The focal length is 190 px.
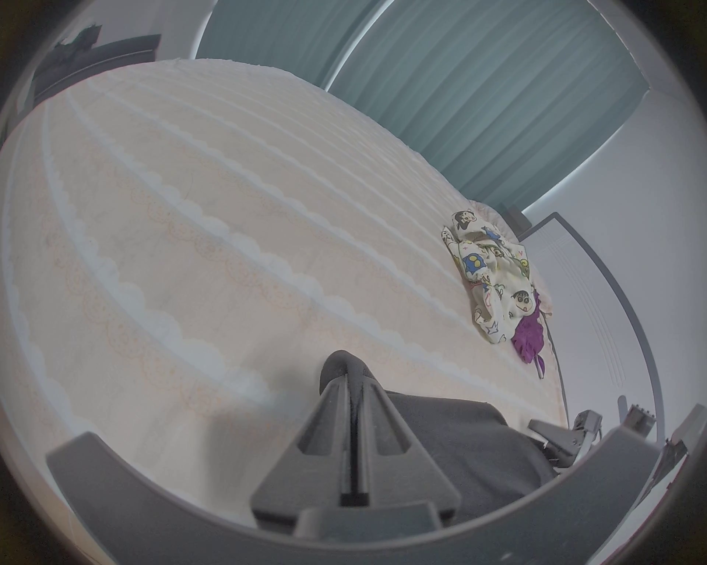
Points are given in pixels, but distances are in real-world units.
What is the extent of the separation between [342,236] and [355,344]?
0.107 metres

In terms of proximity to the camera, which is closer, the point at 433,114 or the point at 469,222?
the point at 469,222

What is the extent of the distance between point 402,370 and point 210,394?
0.446 feet

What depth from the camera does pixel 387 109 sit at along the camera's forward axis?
103.3 centimetres

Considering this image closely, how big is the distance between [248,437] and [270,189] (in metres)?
0.199

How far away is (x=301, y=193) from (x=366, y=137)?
471 mm

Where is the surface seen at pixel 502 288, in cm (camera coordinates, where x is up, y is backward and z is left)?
(-1.2, -31.5, -29.2)

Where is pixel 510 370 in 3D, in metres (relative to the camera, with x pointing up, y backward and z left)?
(-0.159, -0.264, -0.283)

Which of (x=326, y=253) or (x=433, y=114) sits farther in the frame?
(x=433, y=114)

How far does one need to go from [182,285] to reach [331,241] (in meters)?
0.125

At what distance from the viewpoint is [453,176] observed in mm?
1244

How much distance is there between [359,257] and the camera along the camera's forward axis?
7.37 inches

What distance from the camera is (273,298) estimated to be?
0.397ft

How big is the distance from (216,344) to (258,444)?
58 mm

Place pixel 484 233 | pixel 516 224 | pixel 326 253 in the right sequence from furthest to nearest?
pixel 516 224
pixel 484 233
pixel 326 253

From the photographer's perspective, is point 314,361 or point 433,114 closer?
point 314,361

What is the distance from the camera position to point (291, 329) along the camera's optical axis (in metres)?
0.117

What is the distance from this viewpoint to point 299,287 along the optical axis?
0.135m

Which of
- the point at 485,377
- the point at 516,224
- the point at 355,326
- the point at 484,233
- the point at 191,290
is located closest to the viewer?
the point at 191,290

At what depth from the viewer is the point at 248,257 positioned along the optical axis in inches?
4.90

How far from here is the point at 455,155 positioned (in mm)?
1129

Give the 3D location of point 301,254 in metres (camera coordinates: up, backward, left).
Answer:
(0.023, -0.151, 0.042)

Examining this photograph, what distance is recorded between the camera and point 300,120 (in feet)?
1.040
